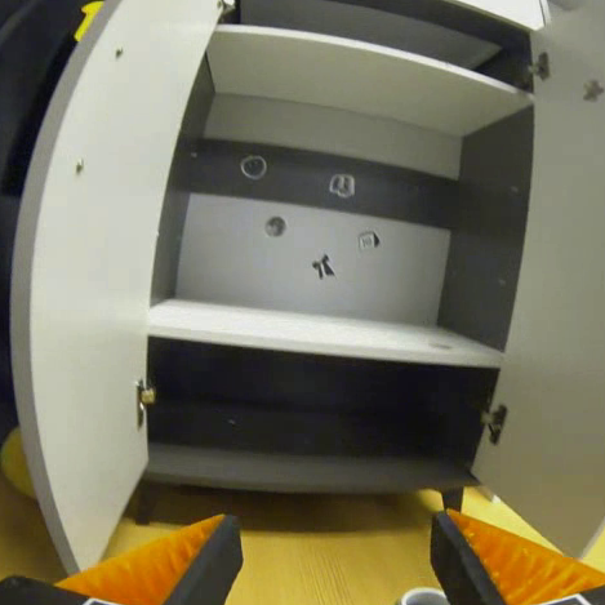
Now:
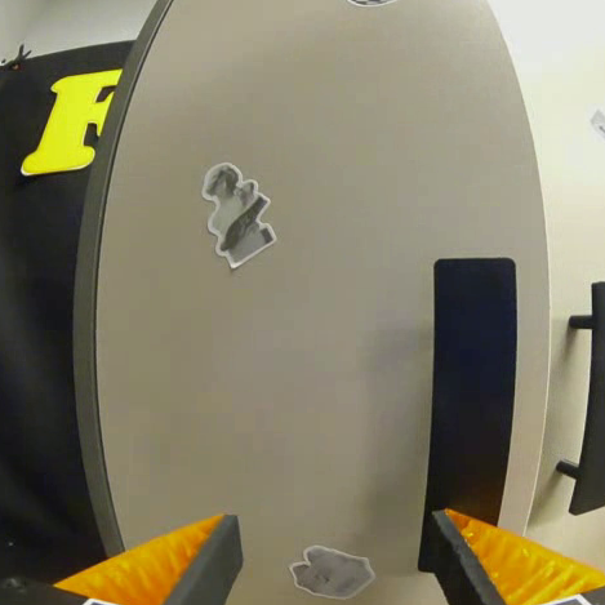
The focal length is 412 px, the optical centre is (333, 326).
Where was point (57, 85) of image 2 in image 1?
[85, 8]
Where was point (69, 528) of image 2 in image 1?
hidden
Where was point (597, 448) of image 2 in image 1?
moved
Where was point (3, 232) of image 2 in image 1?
[20, 117]
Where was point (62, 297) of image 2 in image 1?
hidden
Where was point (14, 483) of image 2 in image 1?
out of view
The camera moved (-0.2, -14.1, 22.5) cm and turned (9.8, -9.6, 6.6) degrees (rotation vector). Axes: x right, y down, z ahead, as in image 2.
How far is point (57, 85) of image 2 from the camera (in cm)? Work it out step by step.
Match in image 1: (85, 8)
Lens distortion: too large to triangulate
Estimated depth ≈ 64.9 cm
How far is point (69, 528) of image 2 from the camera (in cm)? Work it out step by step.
Match in image 1: hidden, so can't triangulate
Estimated depth ≈ 65.5 cm
